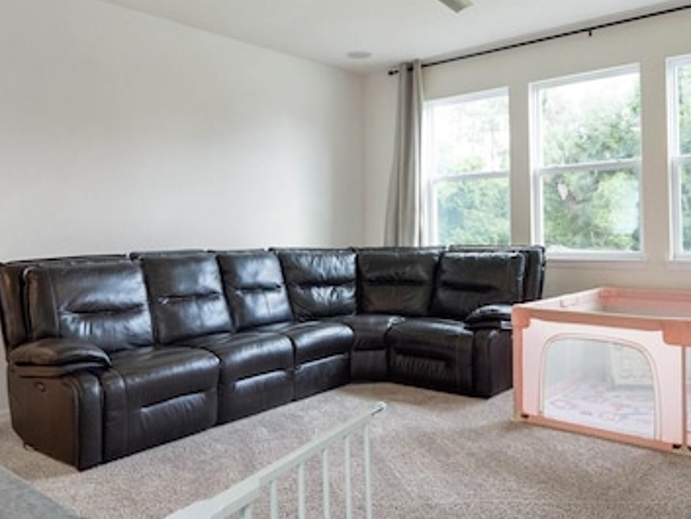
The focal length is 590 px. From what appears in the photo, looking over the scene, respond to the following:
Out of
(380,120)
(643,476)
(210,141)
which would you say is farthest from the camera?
(380,120)

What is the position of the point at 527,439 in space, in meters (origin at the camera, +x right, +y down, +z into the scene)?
(0.97, 0.95, 3.18)

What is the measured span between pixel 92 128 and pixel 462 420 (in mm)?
3104

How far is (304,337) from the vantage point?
3.98 metres

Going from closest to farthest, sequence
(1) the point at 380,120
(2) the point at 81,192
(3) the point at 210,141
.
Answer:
(2) the point at 81,192, (3) the point at 210,141, (1) the point at 380,120

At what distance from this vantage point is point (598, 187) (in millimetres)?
4661

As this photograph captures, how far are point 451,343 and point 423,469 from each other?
1.31 m

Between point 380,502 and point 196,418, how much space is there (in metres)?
1.27

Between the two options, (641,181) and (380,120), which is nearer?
(641,181)

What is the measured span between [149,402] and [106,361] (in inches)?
12.0

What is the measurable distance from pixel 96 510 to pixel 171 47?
3312mm

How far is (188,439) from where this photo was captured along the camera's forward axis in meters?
3.27

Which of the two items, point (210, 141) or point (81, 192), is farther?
point (210, 141)

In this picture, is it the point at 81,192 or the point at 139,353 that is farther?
the point at 81,192

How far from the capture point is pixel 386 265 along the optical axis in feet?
16.7

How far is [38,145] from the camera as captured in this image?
377 centimetres

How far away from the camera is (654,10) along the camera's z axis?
4250mm

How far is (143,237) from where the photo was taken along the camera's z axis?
4.35 meters

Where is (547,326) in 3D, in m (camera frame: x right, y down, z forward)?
(1.16, 0.38, 3.38)

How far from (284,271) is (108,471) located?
213cm

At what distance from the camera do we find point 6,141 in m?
3.63

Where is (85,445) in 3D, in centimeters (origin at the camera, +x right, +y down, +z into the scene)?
(-124, 88, 287)

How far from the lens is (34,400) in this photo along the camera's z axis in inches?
122
